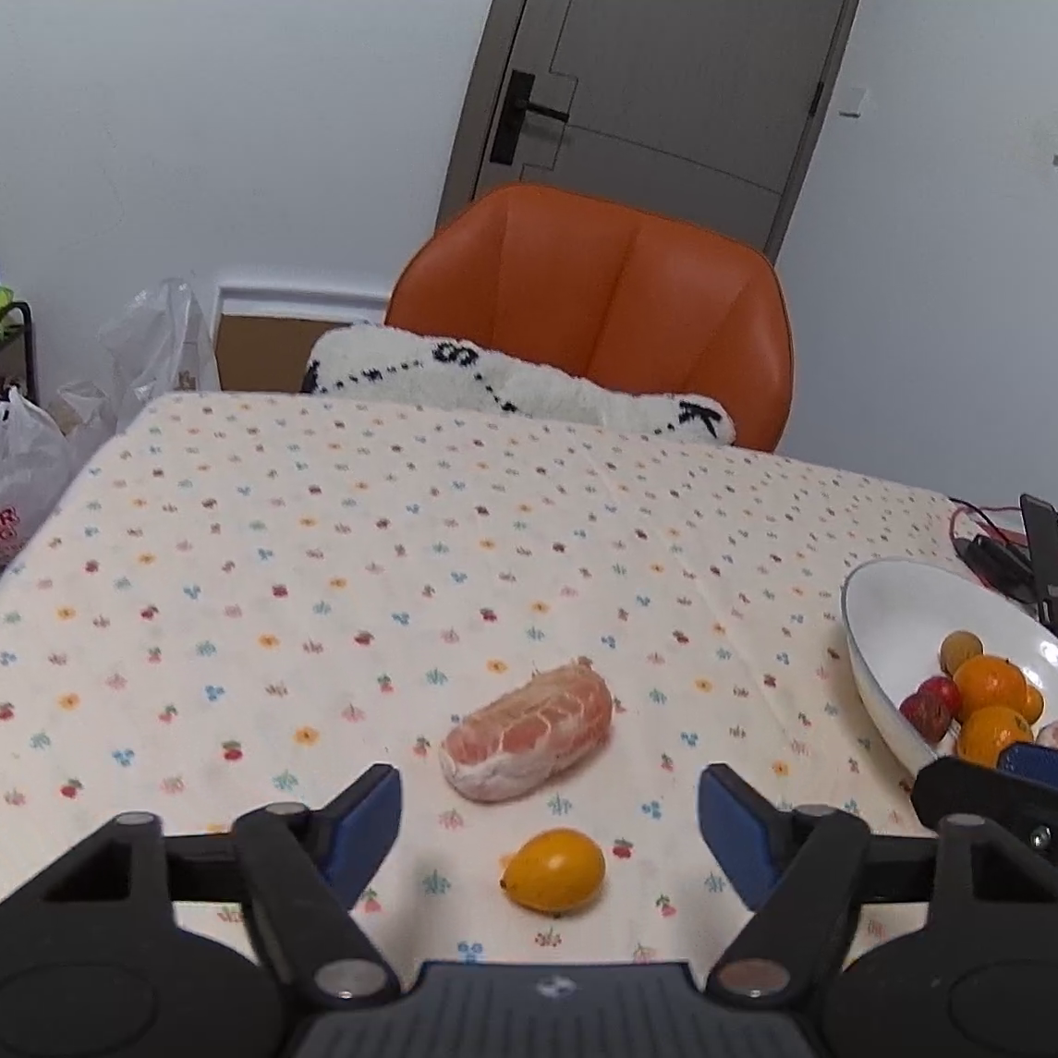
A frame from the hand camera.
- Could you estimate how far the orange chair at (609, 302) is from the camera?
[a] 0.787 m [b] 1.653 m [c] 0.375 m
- a
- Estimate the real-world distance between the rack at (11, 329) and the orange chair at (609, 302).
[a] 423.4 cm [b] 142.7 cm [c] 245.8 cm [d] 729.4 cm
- b
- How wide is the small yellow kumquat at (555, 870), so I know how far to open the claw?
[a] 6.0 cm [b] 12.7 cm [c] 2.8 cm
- c
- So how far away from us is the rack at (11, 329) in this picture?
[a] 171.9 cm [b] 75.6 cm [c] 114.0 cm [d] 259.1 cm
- c
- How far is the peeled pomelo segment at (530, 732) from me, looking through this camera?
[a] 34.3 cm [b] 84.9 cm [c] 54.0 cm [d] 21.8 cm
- d
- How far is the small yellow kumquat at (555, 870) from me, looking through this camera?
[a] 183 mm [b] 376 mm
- a
